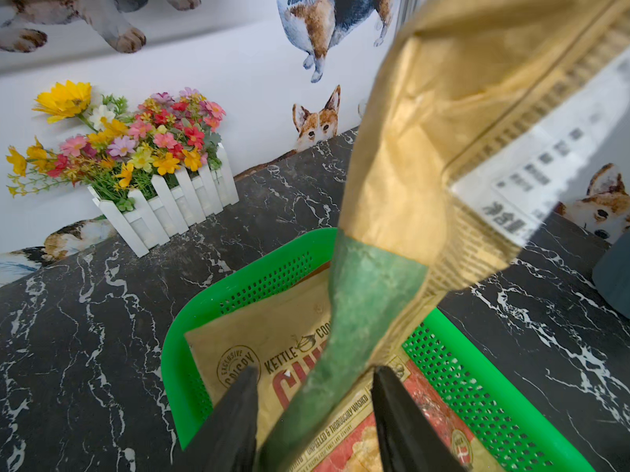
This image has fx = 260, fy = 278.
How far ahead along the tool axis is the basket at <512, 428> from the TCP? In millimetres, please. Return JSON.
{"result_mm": 76}
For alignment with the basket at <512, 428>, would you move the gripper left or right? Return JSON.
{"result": "right"}
